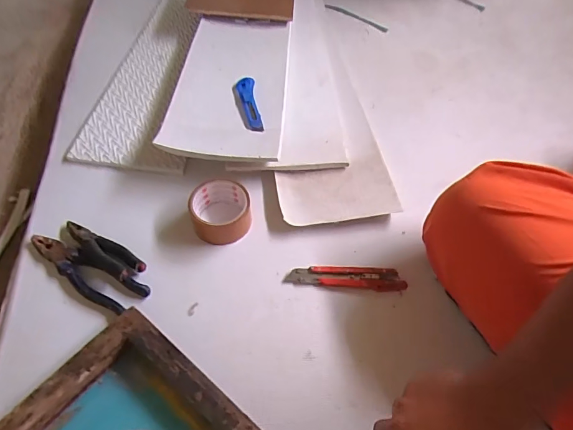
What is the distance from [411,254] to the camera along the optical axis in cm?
58.8

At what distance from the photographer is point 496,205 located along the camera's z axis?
45.5 cm

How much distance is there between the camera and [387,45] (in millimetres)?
876

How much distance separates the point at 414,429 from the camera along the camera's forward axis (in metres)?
0.351

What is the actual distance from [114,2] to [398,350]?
0.903m

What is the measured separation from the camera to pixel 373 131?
2.391ft

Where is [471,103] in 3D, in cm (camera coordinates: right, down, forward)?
(35.1, -21.1, 77.1)

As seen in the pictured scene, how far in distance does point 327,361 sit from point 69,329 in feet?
1.097

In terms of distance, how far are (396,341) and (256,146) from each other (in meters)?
0.343

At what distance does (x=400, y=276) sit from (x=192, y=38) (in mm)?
633

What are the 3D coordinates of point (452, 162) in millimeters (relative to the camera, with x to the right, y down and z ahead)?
(285, -90, 699)

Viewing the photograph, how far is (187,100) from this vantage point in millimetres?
675

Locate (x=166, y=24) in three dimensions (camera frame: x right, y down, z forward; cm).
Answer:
(-25.3, -40.2, 85.9)

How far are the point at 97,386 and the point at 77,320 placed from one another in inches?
3.72

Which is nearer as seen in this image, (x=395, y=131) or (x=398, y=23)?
(x=395, y=131)

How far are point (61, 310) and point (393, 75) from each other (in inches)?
28.75

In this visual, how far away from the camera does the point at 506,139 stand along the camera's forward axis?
28.43 inches

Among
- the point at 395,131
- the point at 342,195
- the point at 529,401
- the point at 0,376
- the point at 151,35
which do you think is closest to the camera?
the point at 529,401

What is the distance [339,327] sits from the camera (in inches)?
21.10

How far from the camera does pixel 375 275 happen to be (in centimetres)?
56.4

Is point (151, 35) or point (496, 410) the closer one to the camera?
point (496, 410)

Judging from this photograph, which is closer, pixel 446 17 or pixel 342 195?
pixel 342 195

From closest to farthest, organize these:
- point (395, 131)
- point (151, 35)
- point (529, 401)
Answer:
point (529, 401) < point (395, 131) < point (151, 35)
